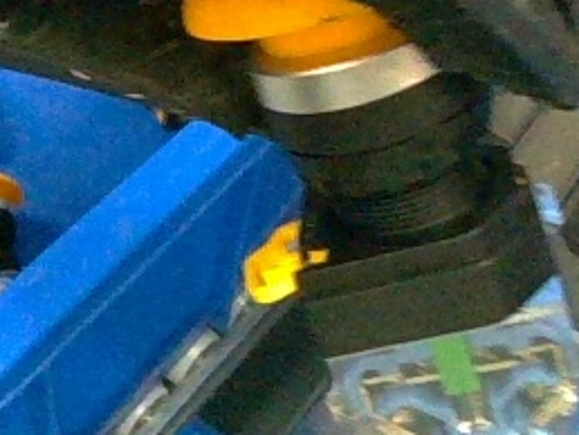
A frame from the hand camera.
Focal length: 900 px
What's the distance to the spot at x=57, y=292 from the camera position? Depth: 0.230 metres.
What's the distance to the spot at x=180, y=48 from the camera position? Depth: 0.109 metres.
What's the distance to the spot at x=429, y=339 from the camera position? Depth: 0.125 metres.
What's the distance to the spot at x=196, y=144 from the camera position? Depth: 0.260 metres.
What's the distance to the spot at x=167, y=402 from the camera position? Depth: 0.384 metres.
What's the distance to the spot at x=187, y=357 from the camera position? Depth: 0.397 metres.
